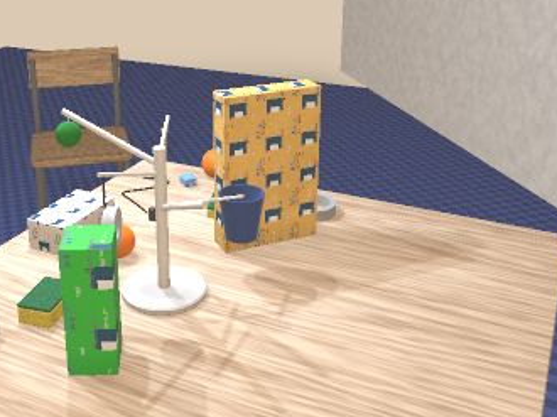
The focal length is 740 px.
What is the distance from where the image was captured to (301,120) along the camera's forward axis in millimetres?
1361

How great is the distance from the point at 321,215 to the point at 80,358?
635mm

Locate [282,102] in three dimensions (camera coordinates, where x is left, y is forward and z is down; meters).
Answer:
(-0.006, 1.328, -0.192)

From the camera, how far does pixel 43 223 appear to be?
4.427ft

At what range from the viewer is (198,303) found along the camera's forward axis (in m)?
1.23

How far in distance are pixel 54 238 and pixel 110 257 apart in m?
0.41

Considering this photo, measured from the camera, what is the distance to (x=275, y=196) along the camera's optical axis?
1401mm

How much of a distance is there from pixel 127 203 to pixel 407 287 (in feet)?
2.05

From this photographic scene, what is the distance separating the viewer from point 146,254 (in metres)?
1.38

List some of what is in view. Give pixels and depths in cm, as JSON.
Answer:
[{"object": "cup", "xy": [242, 215], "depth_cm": 125.3}, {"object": "box", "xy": [269, 156], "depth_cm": 135.9}]

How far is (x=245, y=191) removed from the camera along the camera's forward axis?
51.68 inches

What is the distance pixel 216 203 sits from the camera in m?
1.39

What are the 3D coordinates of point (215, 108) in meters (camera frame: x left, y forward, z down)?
(0.116, 1.318, -0.179)

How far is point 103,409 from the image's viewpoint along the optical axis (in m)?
1.00

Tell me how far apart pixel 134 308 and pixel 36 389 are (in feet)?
0.74
